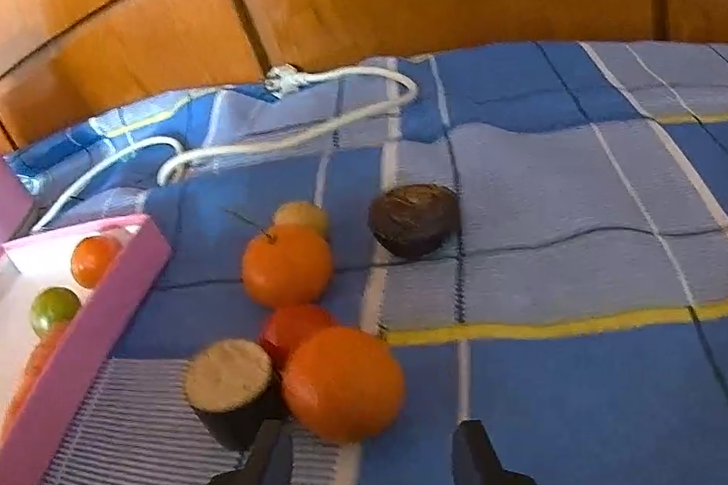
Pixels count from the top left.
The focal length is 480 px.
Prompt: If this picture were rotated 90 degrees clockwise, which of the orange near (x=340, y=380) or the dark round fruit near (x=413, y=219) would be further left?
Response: The orange.

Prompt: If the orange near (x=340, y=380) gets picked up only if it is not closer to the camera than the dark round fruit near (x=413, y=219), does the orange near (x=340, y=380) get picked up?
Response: No.

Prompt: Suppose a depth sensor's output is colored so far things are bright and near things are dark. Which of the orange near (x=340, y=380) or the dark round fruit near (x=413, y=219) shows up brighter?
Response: The dark round fruit.

